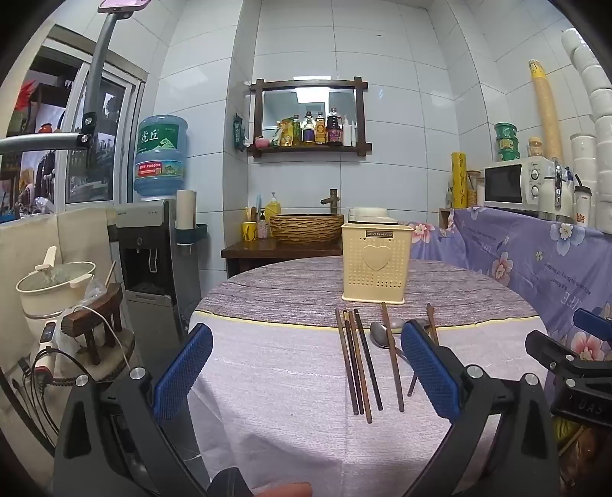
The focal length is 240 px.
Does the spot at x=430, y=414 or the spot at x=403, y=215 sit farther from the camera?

the spot at x=403, y=215

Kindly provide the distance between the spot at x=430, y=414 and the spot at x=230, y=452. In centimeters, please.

about 20.5 cm

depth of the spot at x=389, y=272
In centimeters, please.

about 44.2 cm

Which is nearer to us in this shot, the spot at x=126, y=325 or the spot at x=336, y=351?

the spot at x=336, y=351

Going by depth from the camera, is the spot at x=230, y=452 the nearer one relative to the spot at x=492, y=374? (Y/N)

Y

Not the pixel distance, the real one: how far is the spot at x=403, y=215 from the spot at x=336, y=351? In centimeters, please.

about 133.2 cm

